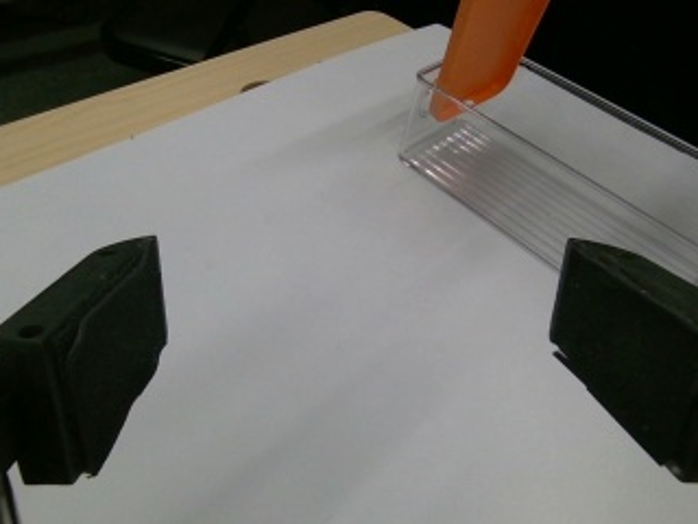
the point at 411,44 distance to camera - 522 millimeters
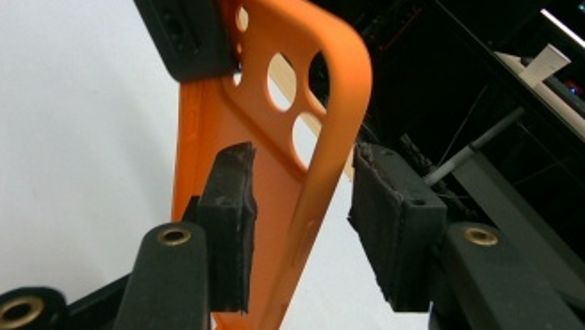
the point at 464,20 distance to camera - 1580 millimeters
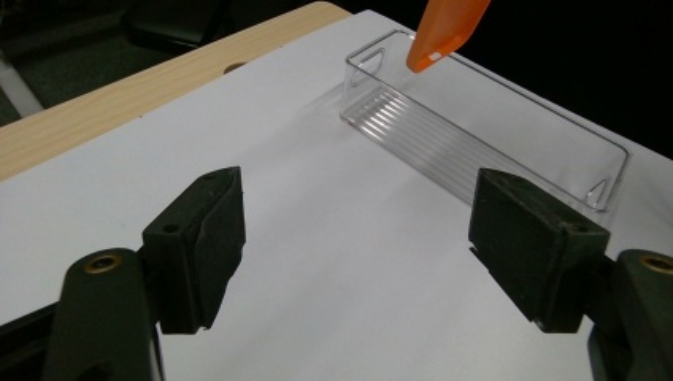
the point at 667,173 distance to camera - 398 millimeters
